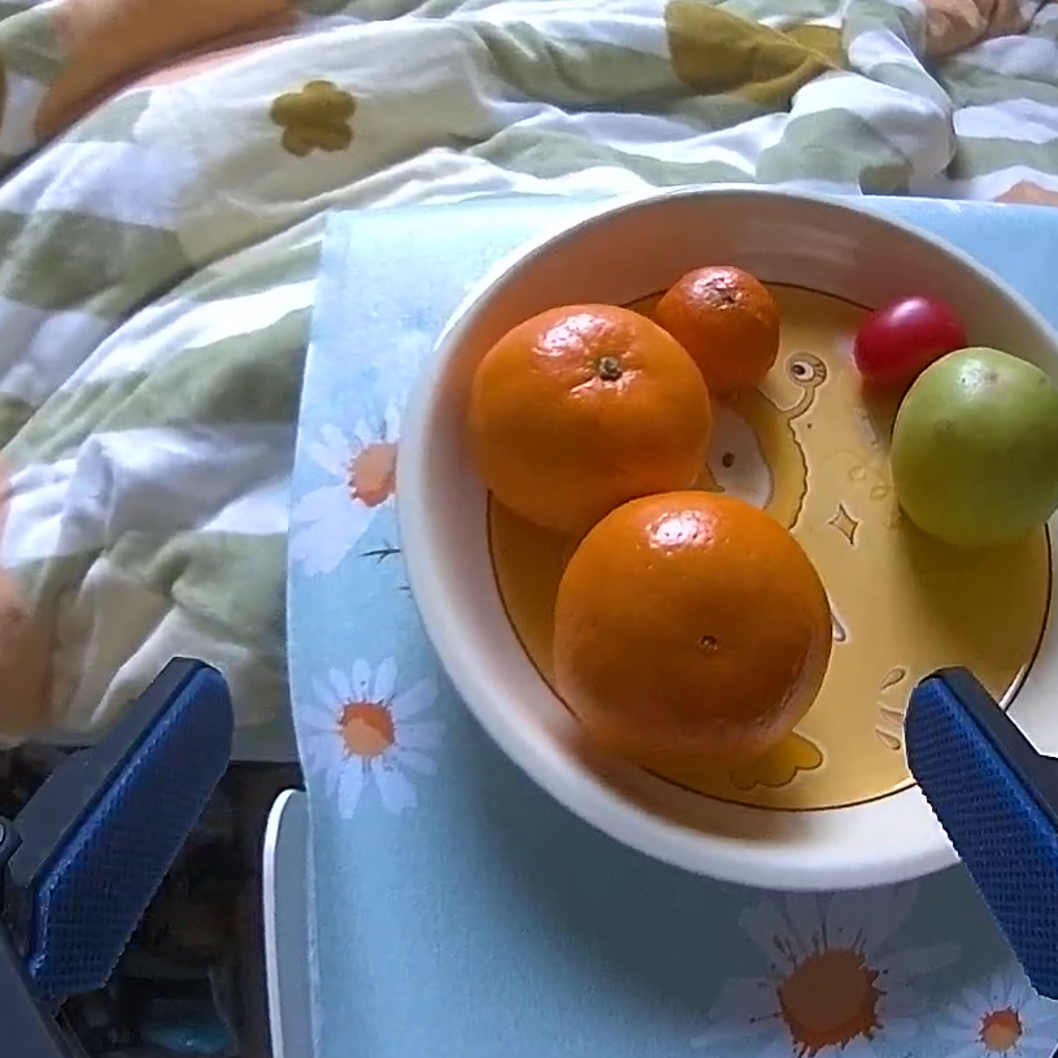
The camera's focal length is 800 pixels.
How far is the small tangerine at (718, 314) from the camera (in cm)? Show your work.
True size ≈ 3.6 cm
Edges: (685, 272), (766, 374)
Size in the image = √((766 - 685)² + (374 - 272)²) = 130 px
Depth = focal length × true size / size in the image = 800 × 3.6 / 130 = 22.2 cm
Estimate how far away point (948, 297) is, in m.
0.234
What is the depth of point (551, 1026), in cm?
14.6
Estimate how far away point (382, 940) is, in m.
0.154
